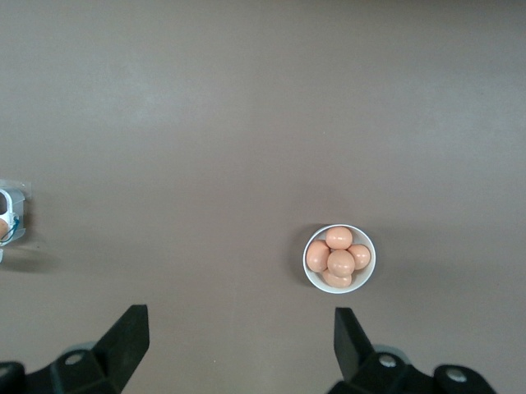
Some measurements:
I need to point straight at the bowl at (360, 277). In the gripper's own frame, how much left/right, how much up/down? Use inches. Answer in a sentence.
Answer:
To center the bowl at (360, 277) on the tool axis, the gripper moves 6.8 in right and 4.4 in down.
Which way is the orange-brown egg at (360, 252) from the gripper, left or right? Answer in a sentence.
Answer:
Relative to the gripper, the orange-brown egg at (360, 252) is on the right.
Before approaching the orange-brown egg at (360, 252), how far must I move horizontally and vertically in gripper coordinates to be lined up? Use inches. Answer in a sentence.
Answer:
To line the gripper up with the orange-brown egg at (360, 252) in its own frame, it should move 6.6 in right and 2.7 in down.
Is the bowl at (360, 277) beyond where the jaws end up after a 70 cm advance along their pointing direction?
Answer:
No.
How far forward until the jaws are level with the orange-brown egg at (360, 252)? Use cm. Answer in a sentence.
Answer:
Projected onto the approach axis, the distance from the fingertips to the orange-brown egg at (360, 252) comes to 34.1 cm.
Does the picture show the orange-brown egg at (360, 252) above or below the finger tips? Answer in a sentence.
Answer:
The orange-brown egg at (360, 252) appears above the finger tips in the picture.
